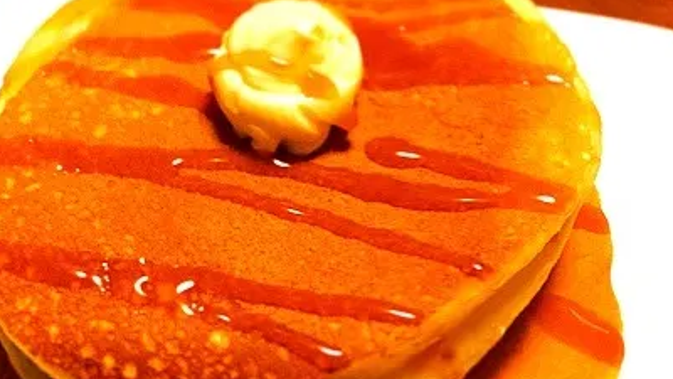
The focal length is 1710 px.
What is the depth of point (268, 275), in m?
0.292
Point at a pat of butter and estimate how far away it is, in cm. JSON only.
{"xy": [288, 74], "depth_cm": 30.8}
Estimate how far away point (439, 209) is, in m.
0.299
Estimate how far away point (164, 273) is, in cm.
29.6
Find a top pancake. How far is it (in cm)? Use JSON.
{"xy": [295, 234], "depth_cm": 29.8}
